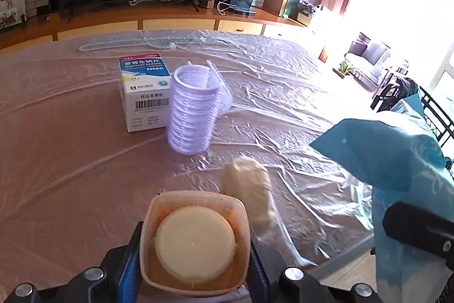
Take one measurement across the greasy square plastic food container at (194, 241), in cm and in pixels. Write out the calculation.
Physical size ~ 4.6 cm
Edge pixels: (141, 238), (250, 248)
Size in the image = sqrt((250 - 141)**2 + (248 - 238)**2) = 109 px
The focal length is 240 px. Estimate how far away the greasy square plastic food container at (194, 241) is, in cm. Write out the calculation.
Distance from the camera = focal length * physical size / size in the image = 240 * 4.6 / 109 = 10.1 cm
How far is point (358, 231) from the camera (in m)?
0.189
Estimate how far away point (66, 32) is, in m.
1.201
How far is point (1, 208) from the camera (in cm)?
15.4
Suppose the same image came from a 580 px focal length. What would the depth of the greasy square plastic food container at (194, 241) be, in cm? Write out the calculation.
Distance from the camera = focal length * physical size / size in the image = 580 * 4.6 / 109 = 24.5 cm
